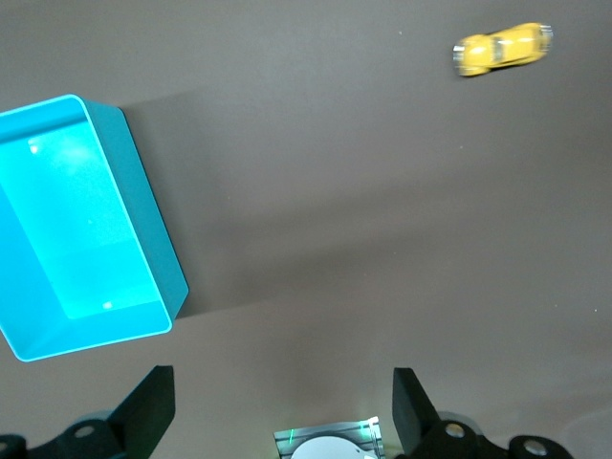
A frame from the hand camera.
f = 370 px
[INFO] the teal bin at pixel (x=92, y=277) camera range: 60.0 centimetres
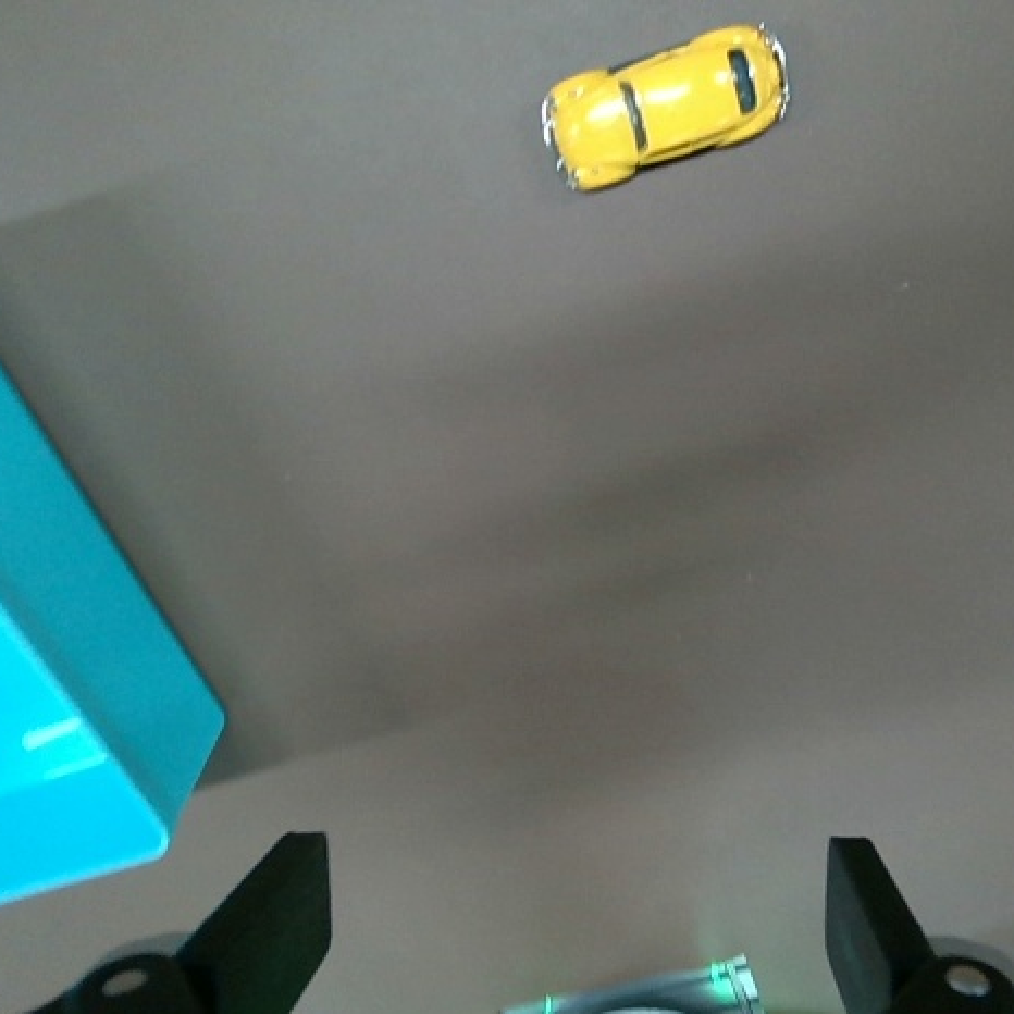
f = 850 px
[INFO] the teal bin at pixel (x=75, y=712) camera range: 40.2 centimetres
